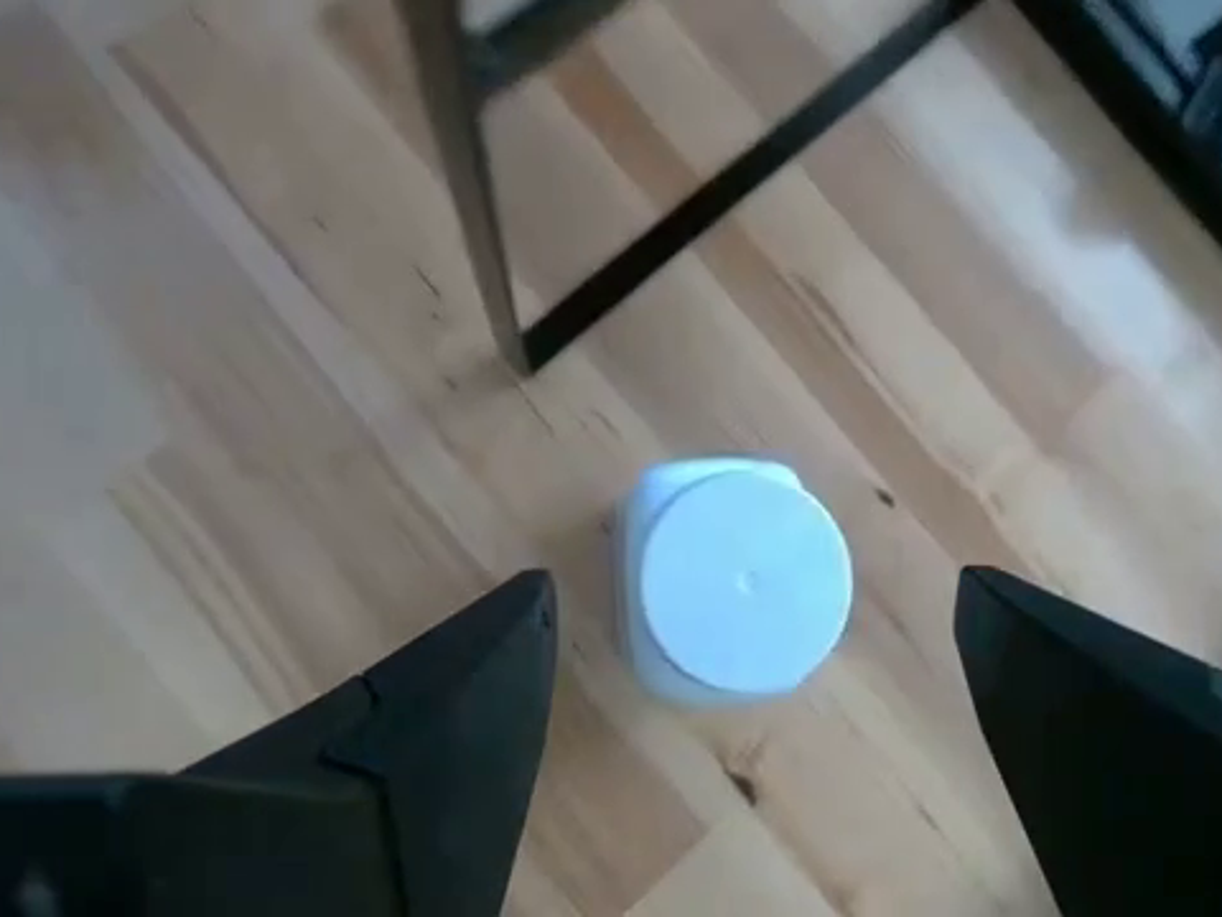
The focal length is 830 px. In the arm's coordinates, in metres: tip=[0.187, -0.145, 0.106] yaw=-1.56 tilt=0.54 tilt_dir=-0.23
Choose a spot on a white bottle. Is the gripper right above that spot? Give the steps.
White bottle: pixel (734, 556)
Going straight down, the gripper lands at: (728, 599)
Error right in the picture ≈ 0.001 m
Error up in the picture ≈ 0.007 m
Picture right, in the arm's axes = (cos(yaw), sin(yaw)) = (cos(-1.56), sin(-1.56)) = (0.011, -1.000)
Picture up, in the arm's axes = (-sin(yaw), cos(yaw)) = (1.000, 0.011)
Move = error right × picture right + error up × picture up = 0.001 × (0.011, -1.000) + 0.007 × (1.000, 0.011) = (0.007, -0.001) m
Goal = tip + move = (0.187, -0.145) + (0.007, -0.001) = (0.194, -0.146) m
Length of the move = √(0.007² + (-0.001)²) = 0.007 m
Lined up (within 0.02 m)? 0.007 < 0.02, so yes
